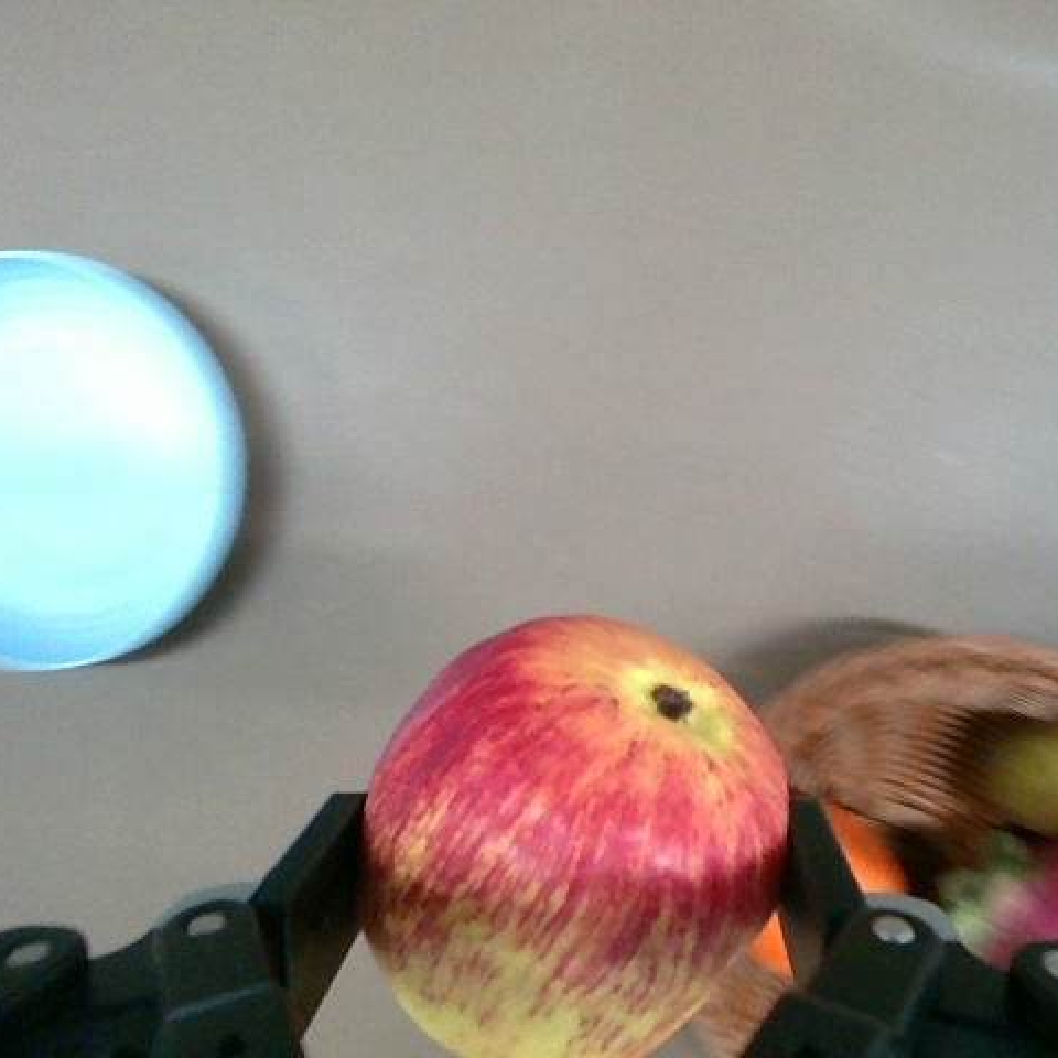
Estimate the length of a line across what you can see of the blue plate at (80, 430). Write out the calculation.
Real span ≈ 19.2 cm
Opposite edges: (81, 258), (81, 664)
Span in pixels = 664 - 258 = 406 px
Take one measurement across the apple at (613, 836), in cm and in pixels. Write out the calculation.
Real span ≈ 6.7 cm
Opposite edges: (364, 836), (785, 836)
Span in pixels = 785 - 364 = 421 px
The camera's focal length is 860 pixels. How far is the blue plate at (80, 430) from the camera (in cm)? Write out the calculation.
Distance = focal length · real span / span in pixels = 860 · 19.2 / 406 = 40.7 cm
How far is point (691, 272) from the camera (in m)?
0.406
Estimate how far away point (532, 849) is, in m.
0.120
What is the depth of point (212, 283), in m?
0.412
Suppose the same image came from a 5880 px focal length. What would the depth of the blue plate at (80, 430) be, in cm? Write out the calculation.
Distance = focal length · real span / span in pixels = 5880 · 19.2 / 406 = 278.1 cm
